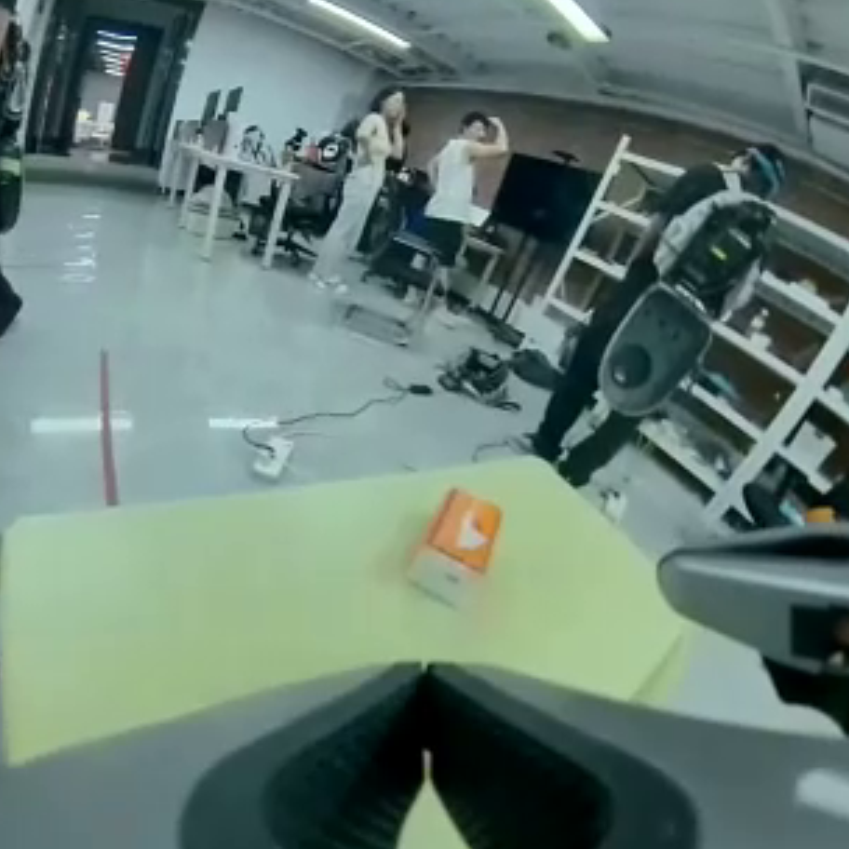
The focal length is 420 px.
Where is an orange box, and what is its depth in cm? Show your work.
Location: (451, 562)
Edge pixels: (427, 532), (490, 563)
Apparent size = √((490 - 427)² + (563 - 532)²) = 70 px
Actual size ≈ 8.8 cm
Depth = focal length × actual size / apparent size = 420 × 8.8 / 70 = 52.8 cm
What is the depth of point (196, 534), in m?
0.463
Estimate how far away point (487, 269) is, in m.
4.146
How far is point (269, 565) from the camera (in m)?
0.473
